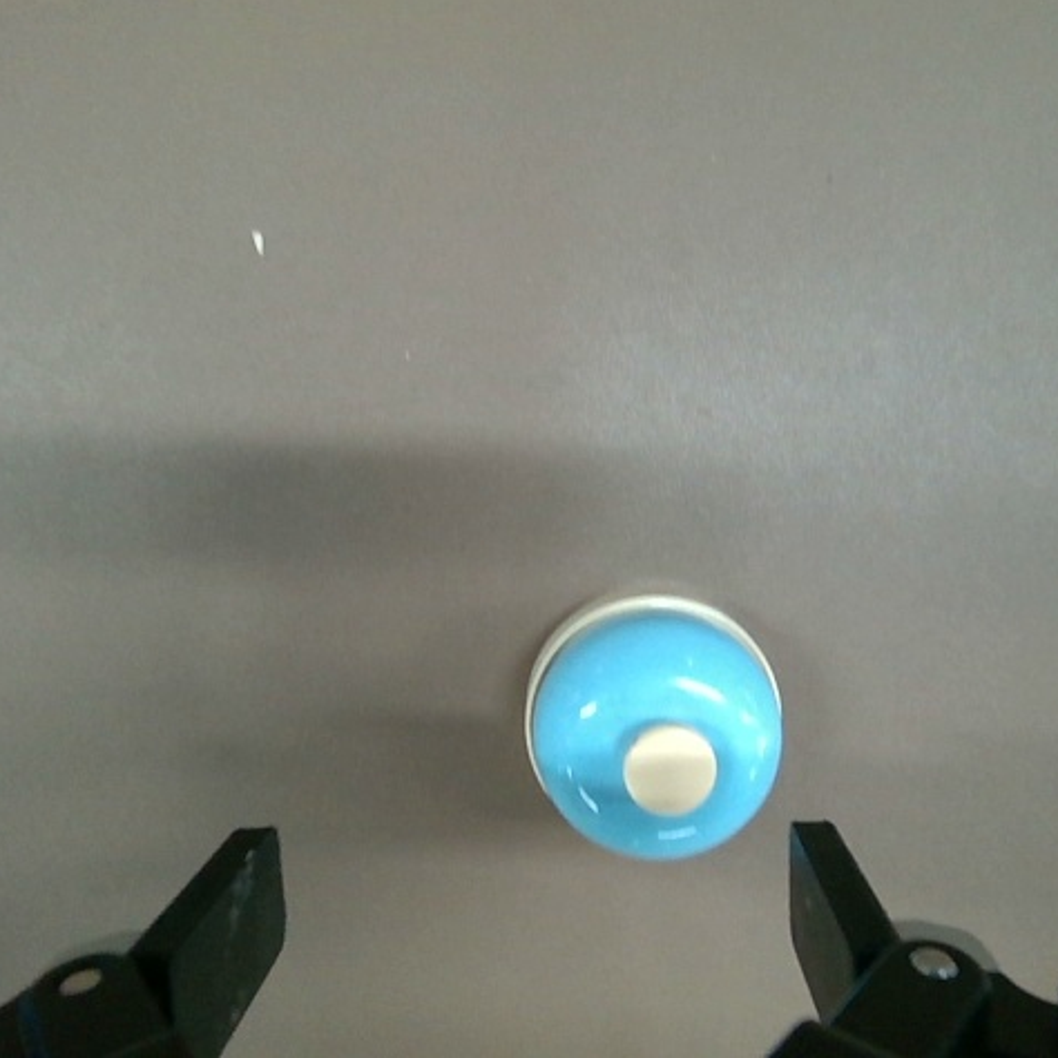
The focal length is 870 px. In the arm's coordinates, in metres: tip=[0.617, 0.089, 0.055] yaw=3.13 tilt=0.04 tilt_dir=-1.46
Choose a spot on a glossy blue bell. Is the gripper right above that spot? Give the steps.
Glossy blue bell: pixel (655, 699)
Spot straight below the gripper: (543, 779)
Gap right in the picture ≈ 0.025 m
Gap up in the picture ≈ 0.019 m
Picture right, in the arm's axes = (cos(yaw), sin(yaw)) = (cos(3.13), sin(3.13)) = (-1.000, 0.012)
Picture up, in the arm's axes = (-sin(yaw), cos(yaw)) = (-0.012, -1.000)
Move = gap right × picture right + gap up × picture up = 0.025 × (-1.000, 0.012) + 0.019 × (-0.012, -1.000) = (-0.025, -0.019) m
Target = tip + move = (0.617, 0.089) + (-0.025, -0.019) = (0.592, 0.070) m
Length of the move = √((-0.025)² + (-0.019)²) = 0.031 m
Lined up (within 0.02 m)? 0.031 ≥ 0.02, so no
